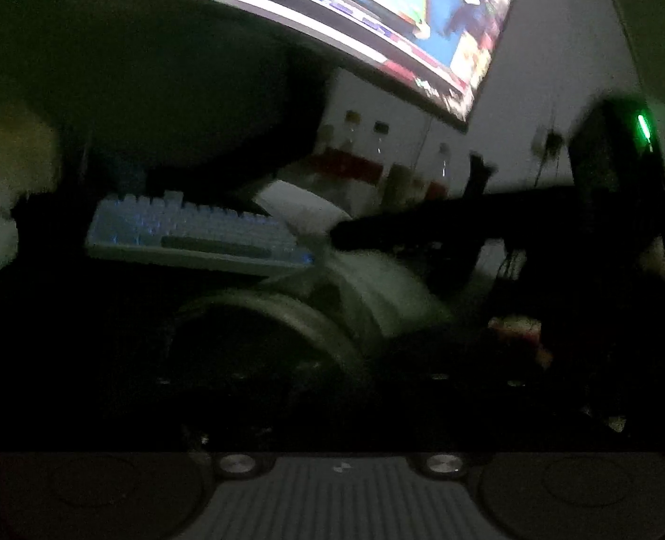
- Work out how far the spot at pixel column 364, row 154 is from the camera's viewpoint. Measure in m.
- I'd estimate 0.623 meters.
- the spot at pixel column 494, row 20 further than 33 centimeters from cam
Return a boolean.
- true
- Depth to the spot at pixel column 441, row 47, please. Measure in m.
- I'd estimate 0.462 meters.
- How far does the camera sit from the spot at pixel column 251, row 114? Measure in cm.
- Approximately 52.0 centimeters.
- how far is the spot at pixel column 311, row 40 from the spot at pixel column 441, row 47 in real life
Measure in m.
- I'd say 0.229 meters.
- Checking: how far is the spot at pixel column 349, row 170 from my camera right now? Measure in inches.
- The camera is 24.6 inches from the spot at pixel column 349, row 170.
